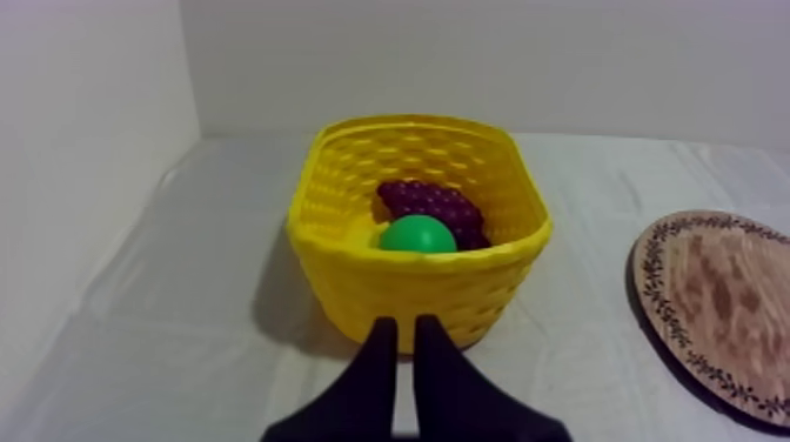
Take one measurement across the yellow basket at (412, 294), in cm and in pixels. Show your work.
Physical span ≈ 18.6 cm
Opposite edges: (294, 195), (532, 265)
Span in pixels = √((532 − 294)² + (265 − 195)²) = 248 px
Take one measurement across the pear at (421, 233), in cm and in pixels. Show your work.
Physical span ≈ 5.8 cm
Opposite edges: (382, 233), (450, 233)
Span in pixels = 450 − 382 = 68 px
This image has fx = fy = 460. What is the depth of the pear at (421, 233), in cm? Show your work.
Depth = focal length × physical span / span in pixels = 460 × 5.8 / 68 = 39.2 cm
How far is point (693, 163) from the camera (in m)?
0.57
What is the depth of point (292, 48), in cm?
63.1
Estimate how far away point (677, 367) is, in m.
0.30
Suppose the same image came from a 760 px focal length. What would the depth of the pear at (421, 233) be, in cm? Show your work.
Depth = focal length × physical span / span in pixels = 760 × 5.8 / 68 = 64.8 cm
